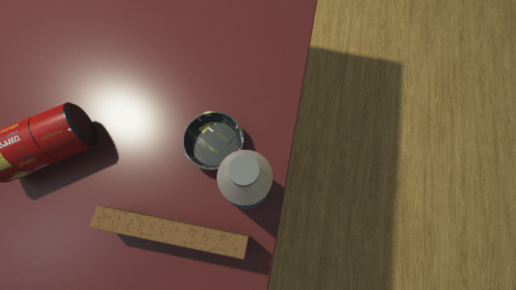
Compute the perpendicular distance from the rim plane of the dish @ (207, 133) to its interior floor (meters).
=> 0.019
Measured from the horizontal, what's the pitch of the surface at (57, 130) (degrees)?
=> 25
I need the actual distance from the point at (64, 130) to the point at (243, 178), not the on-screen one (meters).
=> 0.248
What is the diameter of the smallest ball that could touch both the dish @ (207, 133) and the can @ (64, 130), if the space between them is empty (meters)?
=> 0.121
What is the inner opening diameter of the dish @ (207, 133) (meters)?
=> 0.081
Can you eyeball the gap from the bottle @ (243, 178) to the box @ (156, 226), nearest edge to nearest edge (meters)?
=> 0.032
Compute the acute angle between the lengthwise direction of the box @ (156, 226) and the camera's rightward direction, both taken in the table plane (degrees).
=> 11
